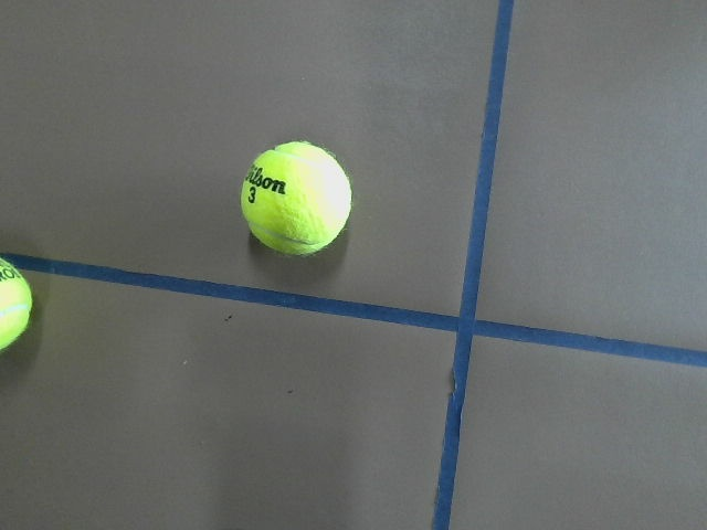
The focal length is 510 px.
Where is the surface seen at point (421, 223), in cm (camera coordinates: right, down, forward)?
(4.5, -2.7, 34.9)

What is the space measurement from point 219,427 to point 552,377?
22.3 cm

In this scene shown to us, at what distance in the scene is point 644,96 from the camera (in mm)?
350

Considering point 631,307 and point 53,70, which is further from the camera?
point 53,70

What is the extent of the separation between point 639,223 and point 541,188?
0.068m

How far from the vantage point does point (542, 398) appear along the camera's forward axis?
333 millimetres

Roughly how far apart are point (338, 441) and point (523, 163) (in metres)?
0.225

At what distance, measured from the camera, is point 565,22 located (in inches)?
14.12

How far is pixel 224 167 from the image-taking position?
0.362 metres

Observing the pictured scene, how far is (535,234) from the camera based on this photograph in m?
0.344

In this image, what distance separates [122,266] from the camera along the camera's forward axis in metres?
0.358

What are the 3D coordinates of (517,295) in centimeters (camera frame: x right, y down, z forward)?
(10.9, 2.1, 34.1)

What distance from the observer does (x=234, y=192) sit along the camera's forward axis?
0.360 metres

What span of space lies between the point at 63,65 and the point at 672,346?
47.0cm

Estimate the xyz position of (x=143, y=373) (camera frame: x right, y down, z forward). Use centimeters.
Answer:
(-14.5, 7.6, 34.9)

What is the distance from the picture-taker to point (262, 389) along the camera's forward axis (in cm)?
34.4

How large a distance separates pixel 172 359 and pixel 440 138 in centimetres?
23.9

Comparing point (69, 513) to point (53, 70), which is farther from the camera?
point (53, 70)

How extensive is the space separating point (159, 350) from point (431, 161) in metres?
0.228

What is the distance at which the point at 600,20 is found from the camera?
0.357 metres
